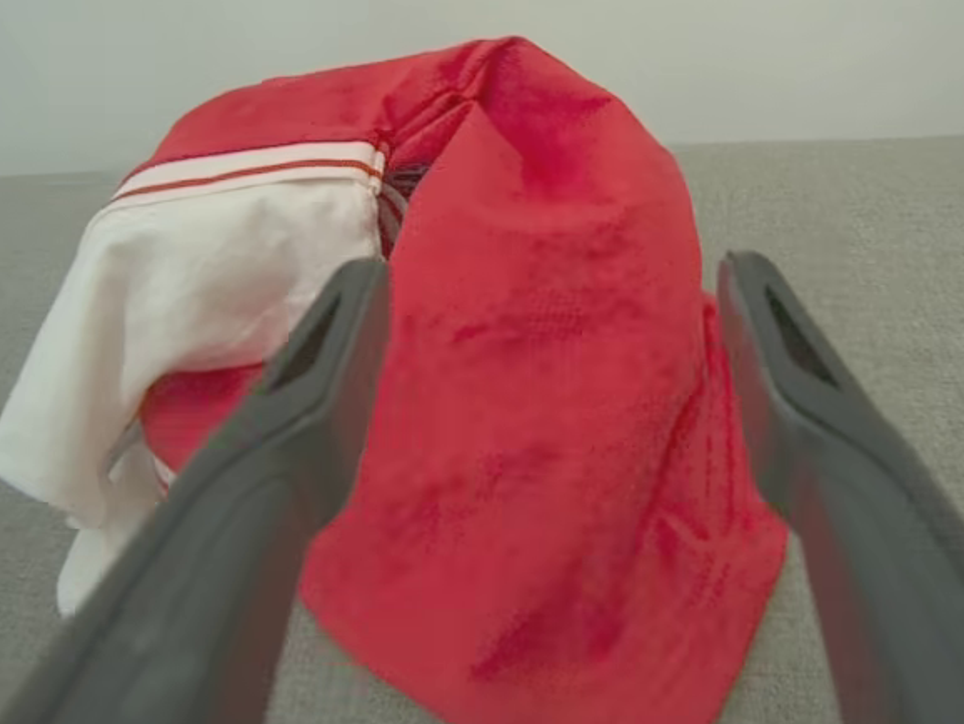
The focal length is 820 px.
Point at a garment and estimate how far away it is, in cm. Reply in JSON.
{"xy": [541, 568], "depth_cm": 20.3}
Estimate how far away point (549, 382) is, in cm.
22.9
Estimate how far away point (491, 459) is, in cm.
22.1
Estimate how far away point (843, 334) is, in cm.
30.1
